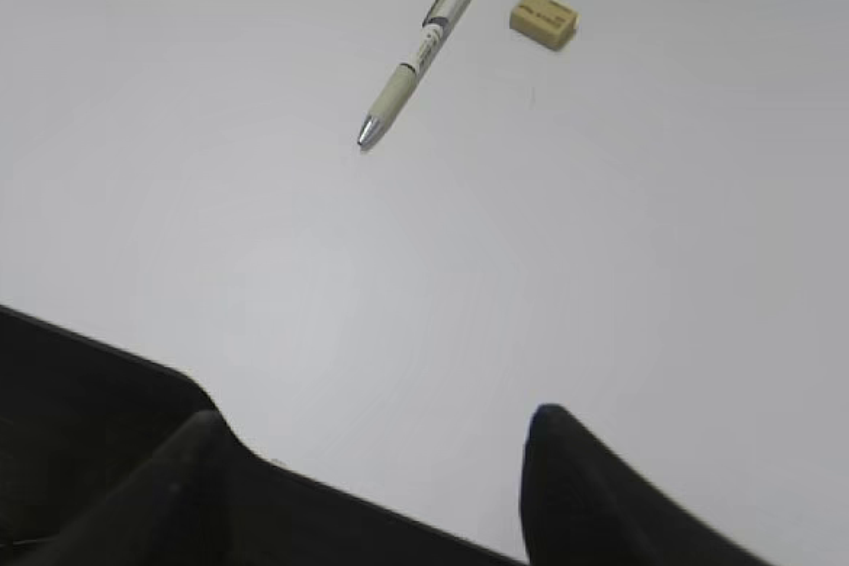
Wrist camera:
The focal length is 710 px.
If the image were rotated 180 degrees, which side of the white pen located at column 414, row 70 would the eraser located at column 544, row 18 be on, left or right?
Left.
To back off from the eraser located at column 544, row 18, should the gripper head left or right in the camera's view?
Left.
